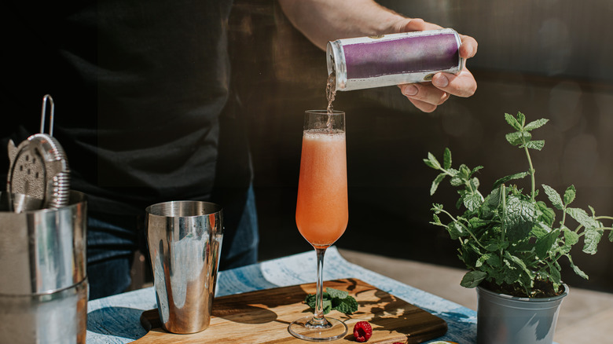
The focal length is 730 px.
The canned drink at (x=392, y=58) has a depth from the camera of 74.1 centimeters.
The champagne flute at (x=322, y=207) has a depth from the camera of 80.5 centimeters.
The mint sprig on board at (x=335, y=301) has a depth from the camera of 83.6 centimeters.
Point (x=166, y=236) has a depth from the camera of 74.2 centimeters.
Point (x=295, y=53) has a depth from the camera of 116.3 centimeters.
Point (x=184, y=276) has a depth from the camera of 75.0 centimeters.
